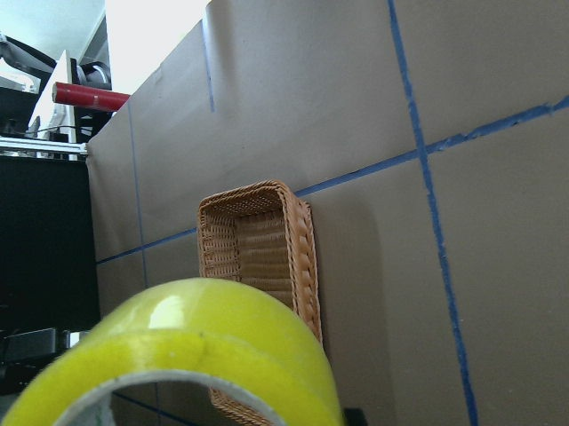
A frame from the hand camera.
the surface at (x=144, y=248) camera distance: 1.04 m
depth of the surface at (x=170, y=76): 0.92 m
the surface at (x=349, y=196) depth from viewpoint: 0.53 m
